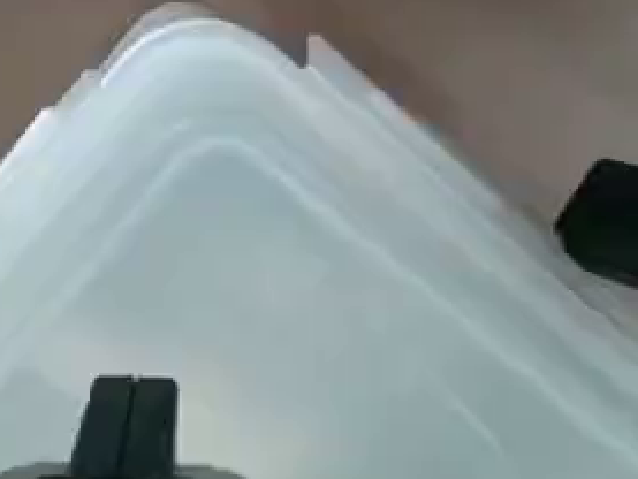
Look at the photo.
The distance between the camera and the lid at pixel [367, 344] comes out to 20.1 centimeters.
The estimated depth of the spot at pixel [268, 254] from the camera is 18.0 centimeters.
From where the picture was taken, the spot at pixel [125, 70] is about 16.0 centimeters away.
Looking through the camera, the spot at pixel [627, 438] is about 18.9 centimeters away.
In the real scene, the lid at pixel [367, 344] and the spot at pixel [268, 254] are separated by 3.5 centimeters, point to point.
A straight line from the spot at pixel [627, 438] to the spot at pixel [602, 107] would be 14.7 centimeters long.
